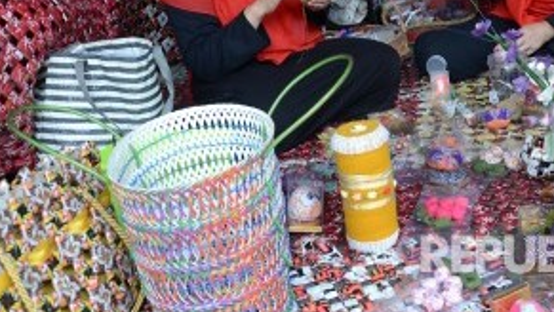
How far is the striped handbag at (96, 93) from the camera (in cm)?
161.1
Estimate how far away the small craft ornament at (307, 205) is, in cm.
152.2
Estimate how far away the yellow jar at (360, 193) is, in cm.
137.0
